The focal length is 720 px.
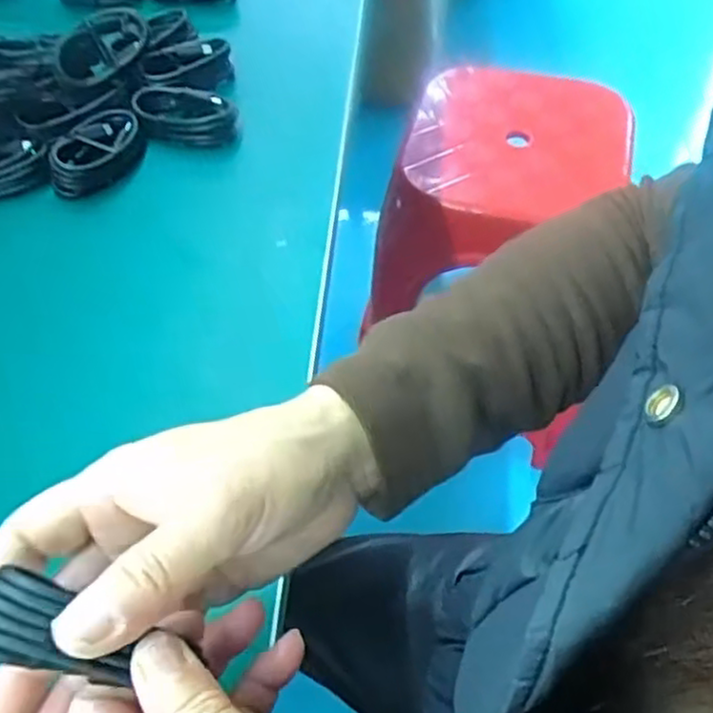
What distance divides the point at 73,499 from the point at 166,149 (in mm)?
327

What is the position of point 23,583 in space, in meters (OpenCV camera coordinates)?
(-0.100, 0.068, 0.218)

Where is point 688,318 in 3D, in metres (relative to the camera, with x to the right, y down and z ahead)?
(0.086, -0.010, 0.185)

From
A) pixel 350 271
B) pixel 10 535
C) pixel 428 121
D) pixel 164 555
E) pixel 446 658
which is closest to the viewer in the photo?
pixel 164 555

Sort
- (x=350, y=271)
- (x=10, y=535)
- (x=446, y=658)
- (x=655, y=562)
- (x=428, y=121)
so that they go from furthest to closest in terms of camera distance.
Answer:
(x=350, y=271) → (x=428, y=121) → (x=446, y=658) → (x=10, y=535) → (x=655, y=562)

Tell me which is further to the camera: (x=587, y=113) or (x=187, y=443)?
(x=587, y=113)

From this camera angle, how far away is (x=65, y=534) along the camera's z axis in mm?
247

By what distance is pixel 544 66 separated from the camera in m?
2.49

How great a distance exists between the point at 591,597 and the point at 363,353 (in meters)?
0.14

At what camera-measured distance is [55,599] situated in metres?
0.22

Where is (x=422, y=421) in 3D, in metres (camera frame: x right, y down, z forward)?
(0.026, 0.026, 0.283)

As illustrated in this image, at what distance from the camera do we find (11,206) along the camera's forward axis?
1.588ft

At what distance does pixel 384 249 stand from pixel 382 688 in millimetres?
568

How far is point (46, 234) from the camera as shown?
1.596 feet

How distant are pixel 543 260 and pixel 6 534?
0.788 feet

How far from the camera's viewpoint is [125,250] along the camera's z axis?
1.642 ft

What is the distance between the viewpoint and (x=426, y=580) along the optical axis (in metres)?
0.52

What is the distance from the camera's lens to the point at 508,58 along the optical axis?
2.29 metres

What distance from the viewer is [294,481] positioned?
23.7 centimetres

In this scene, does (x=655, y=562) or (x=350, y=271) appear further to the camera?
(x=350, y=271)

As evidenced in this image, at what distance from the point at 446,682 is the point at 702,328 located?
0.29 metres

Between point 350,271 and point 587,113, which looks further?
point 350,271

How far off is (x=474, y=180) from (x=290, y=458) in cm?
71.4
